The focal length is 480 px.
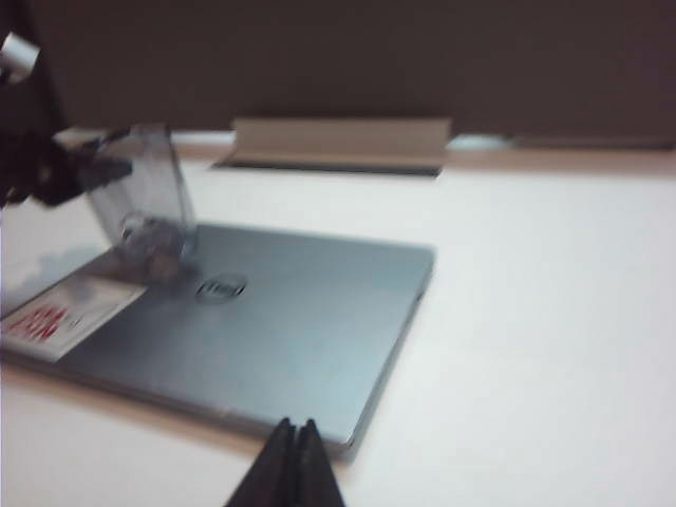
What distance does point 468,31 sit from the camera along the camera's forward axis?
66.5 cm

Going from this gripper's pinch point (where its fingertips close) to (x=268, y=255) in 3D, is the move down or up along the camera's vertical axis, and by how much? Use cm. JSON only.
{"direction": "up", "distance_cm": 3.4}

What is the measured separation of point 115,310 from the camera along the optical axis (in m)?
0.394

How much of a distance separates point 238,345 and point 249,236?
0.572 ft

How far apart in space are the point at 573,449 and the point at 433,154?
0.528m

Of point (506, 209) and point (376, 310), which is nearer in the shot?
point (376, 310)

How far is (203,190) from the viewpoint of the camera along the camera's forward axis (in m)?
0.683

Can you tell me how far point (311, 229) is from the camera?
546mm

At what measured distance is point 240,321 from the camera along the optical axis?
36.6cm

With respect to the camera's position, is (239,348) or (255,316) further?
(255,316)

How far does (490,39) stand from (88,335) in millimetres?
607

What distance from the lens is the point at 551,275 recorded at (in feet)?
1.400

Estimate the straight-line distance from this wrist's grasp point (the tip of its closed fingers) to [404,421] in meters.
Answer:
0.217

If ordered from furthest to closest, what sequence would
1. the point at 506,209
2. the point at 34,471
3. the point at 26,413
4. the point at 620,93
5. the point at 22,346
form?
the point at 620,93, the point at 506,209, the point at 22,346, the point at 26,413, the point at 34,471

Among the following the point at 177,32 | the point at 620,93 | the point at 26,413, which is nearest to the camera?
the point at 26,413

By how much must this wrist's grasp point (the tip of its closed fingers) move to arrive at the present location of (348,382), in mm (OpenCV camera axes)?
(11, 45, 205)

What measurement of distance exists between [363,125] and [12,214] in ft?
1.688

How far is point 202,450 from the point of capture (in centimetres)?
28.9

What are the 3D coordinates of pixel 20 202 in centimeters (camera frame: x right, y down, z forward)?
(-26.1, -4.0, 39.0)

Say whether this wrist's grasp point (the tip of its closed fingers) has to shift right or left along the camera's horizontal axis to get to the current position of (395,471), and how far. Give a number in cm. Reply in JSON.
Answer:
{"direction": "right", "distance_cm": 3.7}

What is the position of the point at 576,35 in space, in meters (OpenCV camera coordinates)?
(0.301, -0.281, 0.627)

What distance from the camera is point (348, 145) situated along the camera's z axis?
77.0 centimetres

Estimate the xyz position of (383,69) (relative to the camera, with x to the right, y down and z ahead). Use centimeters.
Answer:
(6.0, -27.6, 72.7)

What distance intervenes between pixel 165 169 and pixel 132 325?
139mm

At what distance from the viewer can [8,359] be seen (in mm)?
361

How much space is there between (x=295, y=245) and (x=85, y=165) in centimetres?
19.3

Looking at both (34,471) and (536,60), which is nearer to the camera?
(34,471)
